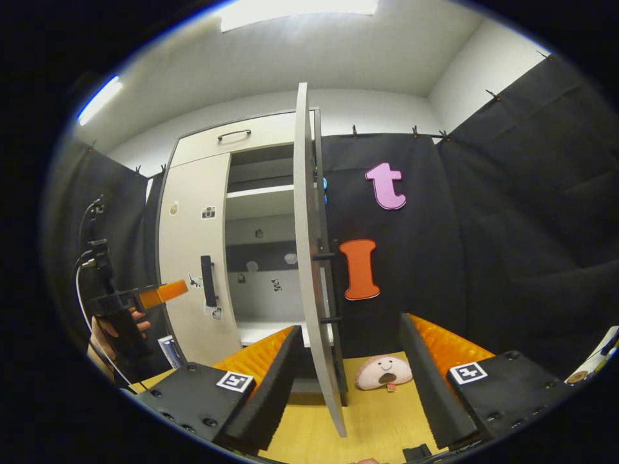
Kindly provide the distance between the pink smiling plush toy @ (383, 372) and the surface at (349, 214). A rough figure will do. Around 85 cm.
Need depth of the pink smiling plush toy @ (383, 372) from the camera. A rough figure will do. Around 59 cm.
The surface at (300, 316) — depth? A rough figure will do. Around 78 cm.
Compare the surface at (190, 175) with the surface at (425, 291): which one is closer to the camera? The surface at (190, 175).
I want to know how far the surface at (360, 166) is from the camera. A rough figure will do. Around 108 cm.
